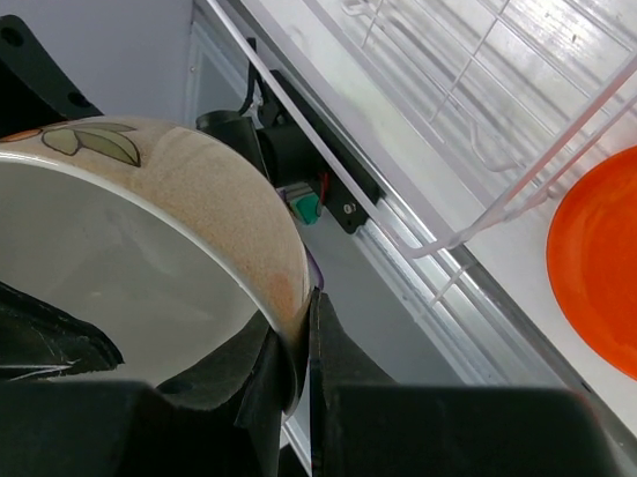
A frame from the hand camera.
1. Find the depth of the surface at column 558, row 38. Use cm.
27.2 centimeters
2. Is the surface at column 547, row 358 in front of the surface at column 341, row 5, as seen from the camera?
yes
3. Checking: how far is the surface at column 576, row 44 from my camera right now? Use cm.
26.6 centimeters
4. Depth reading at the surface at column 102, row 445? Use cm.
3.0 centimeters
5. Camera distance of the surface at column 578, row 56? Use cm.
26.7 centimeters
6. Depth to the surface at column 530, row 380, please. Use cm.
36.3 centimeters
